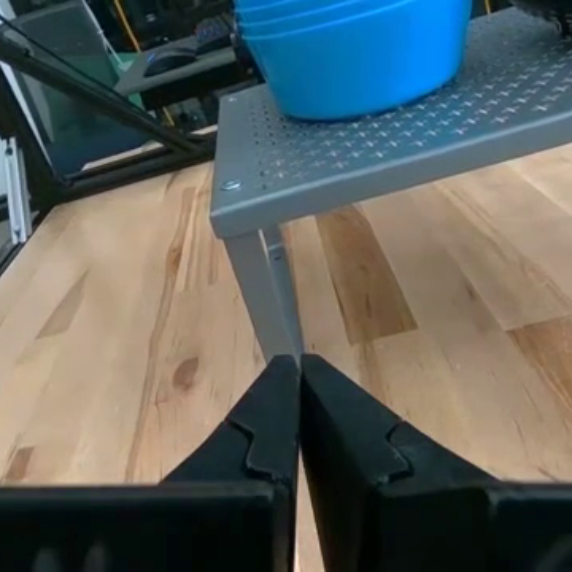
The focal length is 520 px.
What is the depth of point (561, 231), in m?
0.362
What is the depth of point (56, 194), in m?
0.754
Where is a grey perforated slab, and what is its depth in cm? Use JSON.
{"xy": [545, 92], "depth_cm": 21.5}
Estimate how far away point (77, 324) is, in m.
0.450
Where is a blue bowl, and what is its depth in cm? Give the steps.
Pixel: (347, 69)
Endpoints: (268, 84), (465, 39)
Size in pixels = √((465 - 268)² + (84 - 39)²) = 202 px
True size ≈ 9.2 cm
Distance = focal length · true size / size in pixels = 520 · 9.2 / 202 = 23.7 cm
